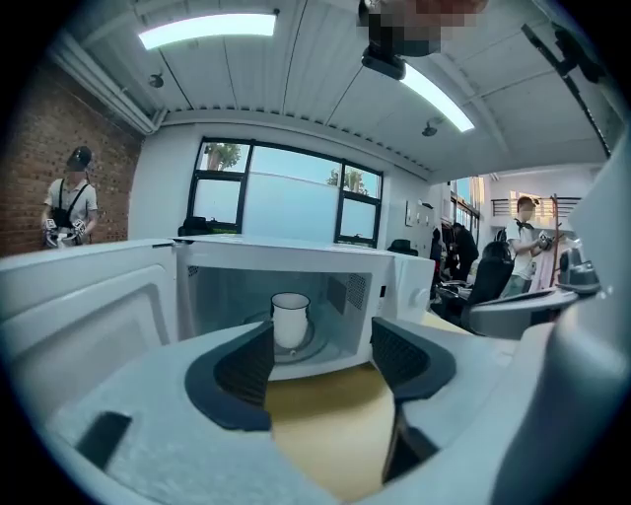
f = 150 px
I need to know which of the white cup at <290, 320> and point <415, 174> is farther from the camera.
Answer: I think point <415, 174>.
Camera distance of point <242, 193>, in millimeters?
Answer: The camera is 2218 mm from point <242, 193>.
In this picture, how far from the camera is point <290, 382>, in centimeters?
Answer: Somewhere near 22 cm.
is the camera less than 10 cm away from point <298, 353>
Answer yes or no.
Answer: no
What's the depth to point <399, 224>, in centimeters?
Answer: Maybe 239 cm.
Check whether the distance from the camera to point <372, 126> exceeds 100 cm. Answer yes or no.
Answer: yes
